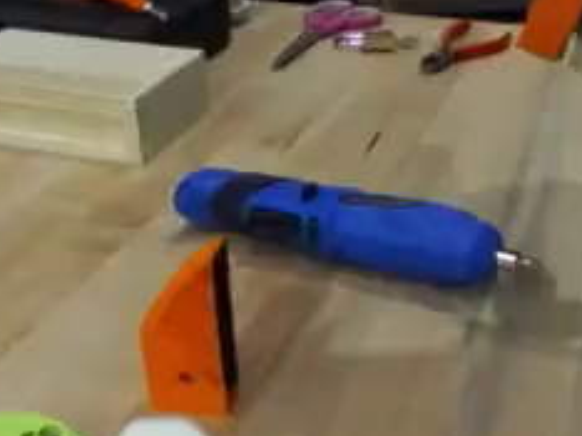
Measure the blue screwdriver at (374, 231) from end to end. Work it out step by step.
Actual size ≈ 22.5 cm
Opposite edges: (175, 192), (536, 264)
Size in the image = √((536 - 175)² + (264 - 192)²) = 368 px
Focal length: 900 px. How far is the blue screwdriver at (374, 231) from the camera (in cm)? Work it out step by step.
Depth = focal length · actual size / size in the image = 900 · 22.5 / 368 = 55.0 cm
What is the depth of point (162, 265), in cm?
54.3
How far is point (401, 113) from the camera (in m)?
0.742
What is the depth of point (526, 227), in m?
0.582
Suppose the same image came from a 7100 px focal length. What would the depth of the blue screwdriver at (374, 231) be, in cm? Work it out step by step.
Depth = focal length · actual size / size in the image = 7100 · 22.5 / 368 = 434.1 cm
